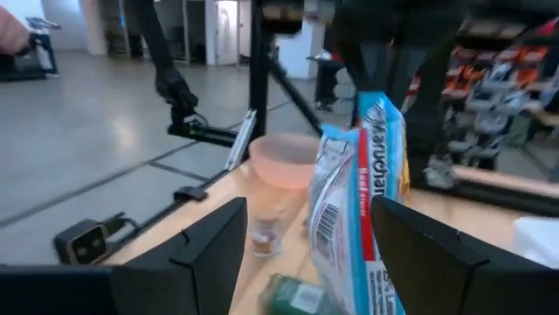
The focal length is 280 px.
Lining my fingers up with the small spice jar takes a sideways move of 29 mm to the left.
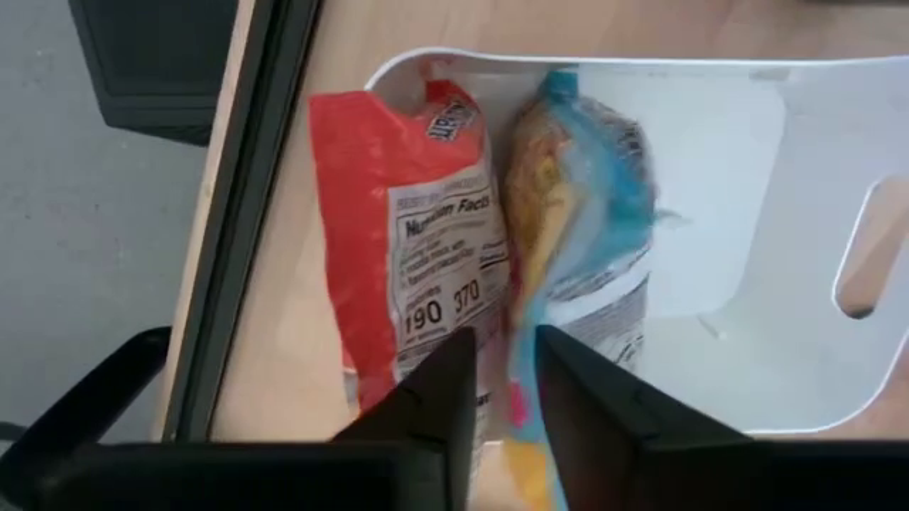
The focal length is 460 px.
Lining my fingers up with the white bin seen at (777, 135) takes a sideways move of 141 mm to the right.
